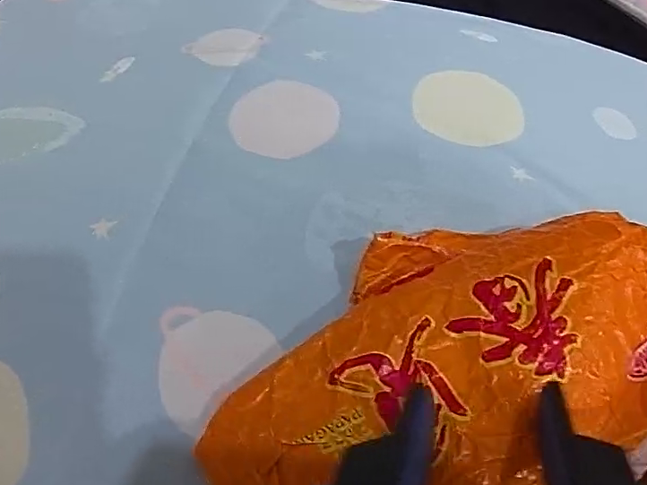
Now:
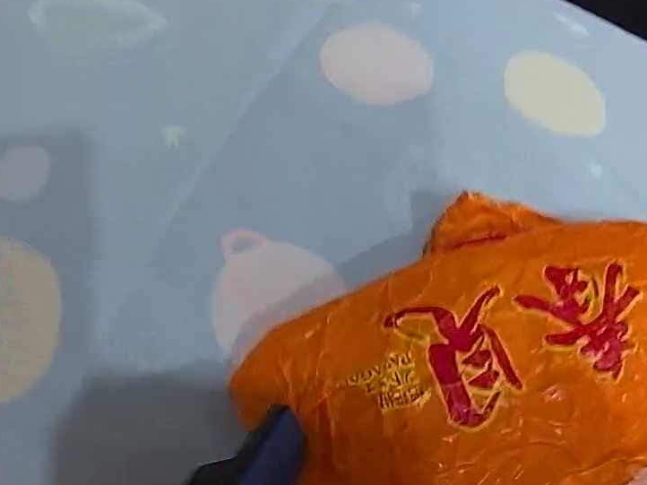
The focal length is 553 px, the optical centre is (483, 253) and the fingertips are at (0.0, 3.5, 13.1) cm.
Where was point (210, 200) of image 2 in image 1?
[144, 284]
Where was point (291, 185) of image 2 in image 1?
[217, 255]
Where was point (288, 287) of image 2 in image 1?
[235, 361]
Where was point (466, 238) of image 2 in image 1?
[392, 279]
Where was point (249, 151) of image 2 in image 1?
[174, 230]
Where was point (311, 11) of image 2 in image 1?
[216, 81]
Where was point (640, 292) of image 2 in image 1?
[574, 282]
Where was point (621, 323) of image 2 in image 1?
[558, 319]
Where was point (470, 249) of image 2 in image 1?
[398, 290]
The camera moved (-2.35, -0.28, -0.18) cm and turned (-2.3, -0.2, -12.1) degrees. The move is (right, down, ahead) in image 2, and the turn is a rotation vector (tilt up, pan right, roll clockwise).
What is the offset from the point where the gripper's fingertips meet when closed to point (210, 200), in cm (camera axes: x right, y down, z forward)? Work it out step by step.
Match in image 1: (144, 284)
Lens distortion: too large to triangulate
Depth by eye ≈ 16.0 cm
Right of the camera ≈ -8.7 cm
Down from the camera ≈ -1.7 cm
From the fingertips = (right, down, depth) - fingertips = (-8.7, -1.7, 16.0) - (0.0, 3.5, 13.1) = (-8.7, -5.2, 2.9) cm
Would the fingertips close on that exact spot? no
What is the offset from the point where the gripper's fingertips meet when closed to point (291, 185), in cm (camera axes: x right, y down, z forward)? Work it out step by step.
Match in image 1: (217, 255)
Lens distortion: too large to triangulate
Depth by eye ≈ 17.3 cm
Right of the camera ≈ -6.3 cm
Down from the camera ≈ -2.3 cm
From the fingertips = (right, down, depth) - fingertips = (-6.3, -2.3, 17.3) - (0.0, 3.5, 13.1) = (-6.3, -5.8, 4.2) cm
Would the fingertips close on that exact spot? no
